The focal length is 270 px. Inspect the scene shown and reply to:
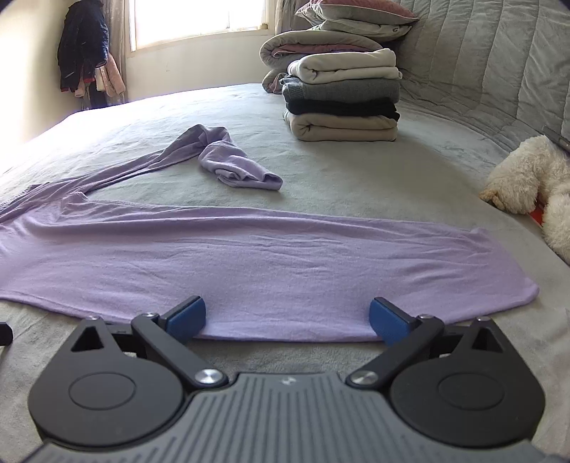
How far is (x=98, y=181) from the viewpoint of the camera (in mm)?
314

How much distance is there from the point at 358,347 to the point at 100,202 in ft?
0.99

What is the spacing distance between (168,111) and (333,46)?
0.66 m

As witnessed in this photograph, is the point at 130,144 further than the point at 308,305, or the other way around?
the point at 130,144

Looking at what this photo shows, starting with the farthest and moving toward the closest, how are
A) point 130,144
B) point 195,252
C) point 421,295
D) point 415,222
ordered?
point 130,144, point 415,222, point 195,252, point 421,295

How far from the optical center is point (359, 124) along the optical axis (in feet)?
1.32

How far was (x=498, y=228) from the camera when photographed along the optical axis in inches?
8.31

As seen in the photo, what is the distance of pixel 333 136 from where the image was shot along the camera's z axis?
41.5 cm

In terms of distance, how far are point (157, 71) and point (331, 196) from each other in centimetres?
269.0

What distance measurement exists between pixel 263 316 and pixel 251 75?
258.5 cm

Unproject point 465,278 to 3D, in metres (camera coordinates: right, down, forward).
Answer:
(0.130, 0.031, 0.160)

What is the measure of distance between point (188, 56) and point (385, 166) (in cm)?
255.3

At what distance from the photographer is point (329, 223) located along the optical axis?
0.21m

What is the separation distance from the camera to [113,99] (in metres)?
1.97

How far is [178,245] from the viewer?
0.20 m

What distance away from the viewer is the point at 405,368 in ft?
0.20

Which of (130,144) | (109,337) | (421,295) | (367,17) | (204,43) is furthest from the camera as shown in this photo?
(204,43)

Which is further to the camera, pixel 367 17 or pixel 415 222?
pixel 367 17

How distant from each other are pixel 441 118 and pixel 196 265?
0.68m

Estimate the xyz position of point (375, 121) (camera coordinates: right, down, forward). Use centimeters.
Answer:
(14.8, -19.2, 39.8)

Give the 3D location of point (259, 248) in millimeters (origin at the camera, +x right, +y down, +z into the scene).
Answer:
(-20, 8, 193)

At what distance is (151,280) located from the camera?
168 mm

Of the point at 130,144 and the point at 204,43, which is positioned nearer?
the point at 130,144
